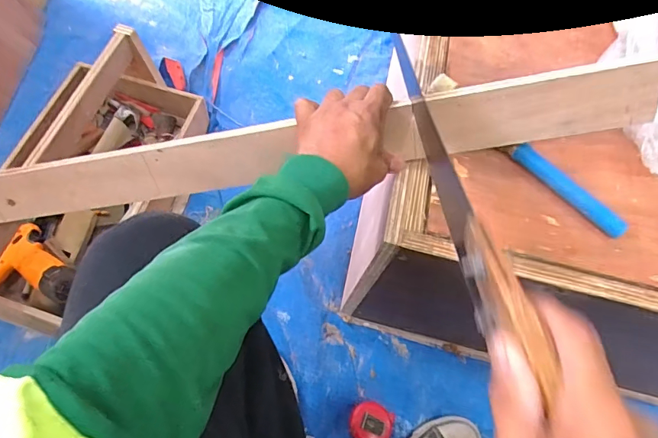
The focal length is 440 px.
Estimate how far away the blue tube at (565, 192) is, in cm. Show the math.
Edge pixels: (513, 146), (624, 234)
Real size ≈ 15.5 cm
Apparent size = sqrt((624 - 513)^2 + (234 - 146)^2) = 142 px
Distance from the camera = focal length * real size / apparent size = 440 * 15.5 / 142 = 48.0 cm
